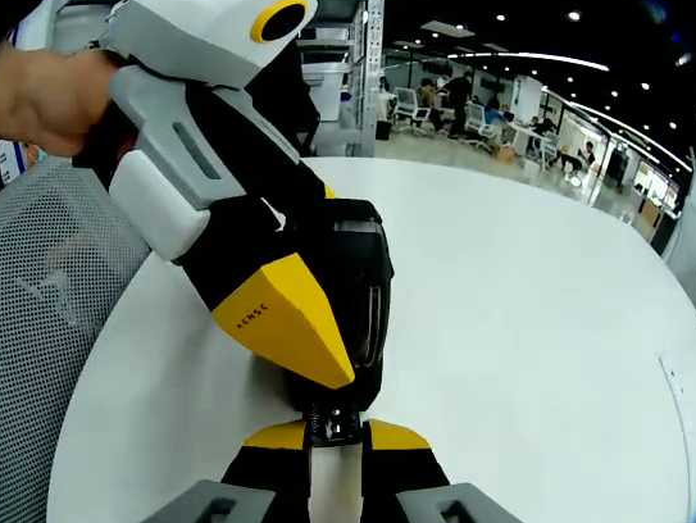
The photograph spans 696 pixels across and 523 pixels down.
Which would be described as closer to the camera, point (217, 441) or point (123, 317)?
point (217, 441)

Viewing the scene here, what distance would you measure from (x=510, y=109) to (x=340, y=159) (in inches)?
211.59

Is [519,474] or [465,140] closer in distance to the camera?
[519,474]

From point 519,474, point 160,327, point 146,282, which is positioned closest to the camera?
point 519,474

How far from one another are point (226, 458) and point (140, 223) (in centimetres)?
11.6

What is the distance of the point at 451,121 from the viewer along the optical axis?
3.953 metres

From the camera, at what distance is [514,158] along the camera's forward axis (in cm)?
350.6

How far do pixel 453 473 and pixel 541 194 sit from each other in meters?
0.561

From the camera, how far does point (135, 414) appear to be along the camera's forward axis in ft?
0.341

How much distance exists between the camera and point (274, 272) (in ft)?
0.267

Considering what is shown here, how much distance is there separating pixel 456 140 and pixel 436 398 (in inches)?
184.25

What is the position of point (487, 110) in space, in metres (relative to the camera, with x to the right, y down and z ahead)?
(2.389, -2.637, 3.698)

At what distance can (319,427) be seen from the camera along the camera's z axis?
0.104 metres

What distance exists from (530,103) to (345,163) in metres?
5.416

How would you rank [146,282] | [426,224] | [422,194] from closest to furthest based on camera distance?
[146,282], [426,224], [422,194]

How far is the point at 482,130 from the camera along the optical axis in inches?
144.66

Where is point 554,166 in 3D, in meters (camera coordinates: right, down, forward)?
(3.479, -1.707, 3.411)

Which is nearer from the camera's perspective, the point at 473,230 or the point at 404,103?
the point at 473,230

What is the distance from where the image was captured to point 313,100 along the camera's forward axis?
2.832 ft

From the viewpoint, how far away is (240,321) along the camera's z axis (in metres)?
0.080

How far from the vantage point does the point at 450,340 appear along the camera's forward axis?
16.6 cm

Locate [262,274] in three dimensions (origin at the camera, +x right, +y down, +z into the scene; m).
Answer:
(-0.025, 0.004, 0.077)

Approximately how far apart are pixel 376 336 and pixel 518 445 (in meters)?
0.114
